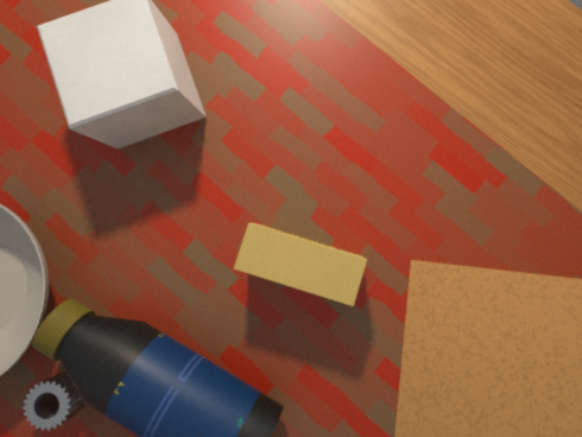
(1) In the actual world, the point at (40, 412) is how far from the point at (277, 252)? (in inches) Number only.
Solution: 6.3
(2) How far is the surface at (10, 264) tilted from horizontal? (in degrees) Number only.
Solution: 0
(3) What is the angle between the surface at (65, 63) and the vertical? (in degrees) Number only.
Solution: 90
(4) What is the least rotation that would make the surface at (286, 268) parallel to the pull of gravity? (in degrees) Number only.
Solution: 90
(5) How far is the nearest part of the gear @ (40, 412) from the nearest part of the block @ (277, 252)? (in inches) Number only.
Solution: 4.5
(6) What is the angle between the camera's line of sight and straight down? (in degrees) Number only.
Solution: 5
